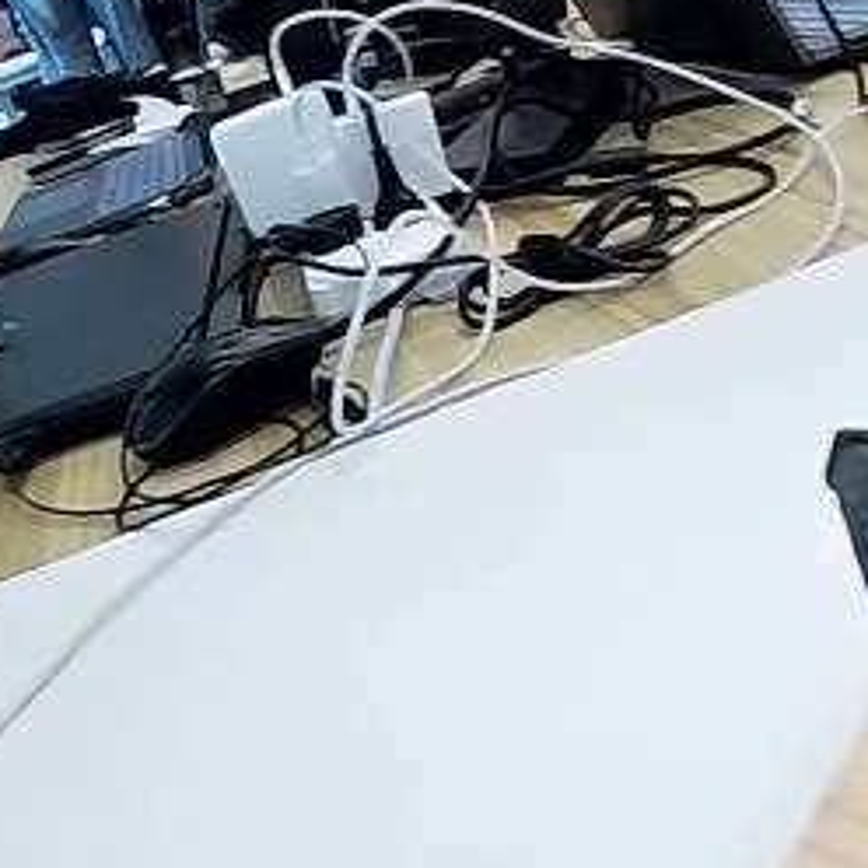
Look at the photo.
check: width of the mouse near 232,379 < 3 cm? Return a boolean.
false

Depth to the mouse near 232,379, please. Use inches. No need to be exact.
The camera is 20 in from the mouse near 232,379.

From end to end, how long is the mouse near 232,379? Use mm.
close to 108 mm

